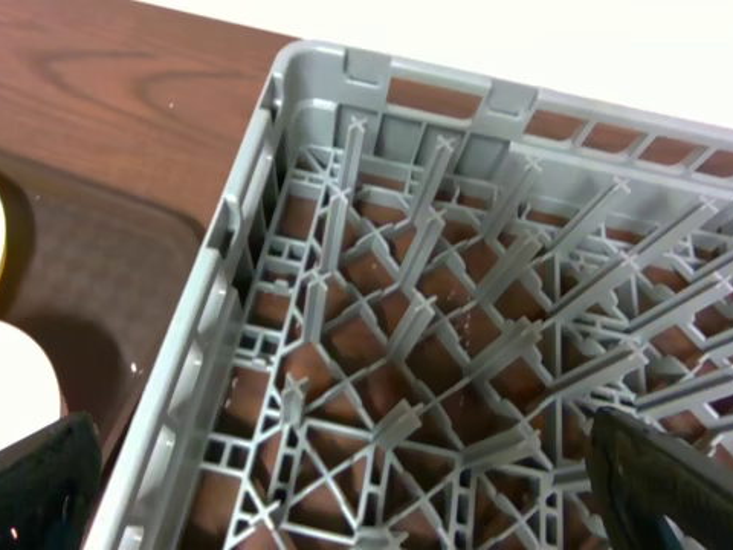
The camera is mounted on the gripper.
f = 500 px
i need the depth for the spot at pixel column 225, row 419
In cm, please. roughly 28.7 centimeters
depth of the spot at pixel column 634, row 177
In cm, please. roughly 35.7 centimeters
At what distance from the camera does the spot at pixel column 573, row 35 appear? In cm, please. roughly 42.4 centimeters
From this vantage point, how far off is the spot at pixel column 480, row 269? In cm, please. roughly 35.7 centimeters
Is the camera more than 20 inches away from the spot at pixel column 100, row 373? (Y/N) N
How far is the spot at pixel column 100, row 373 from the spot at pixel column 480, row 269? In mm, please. roughly 259 millimeters
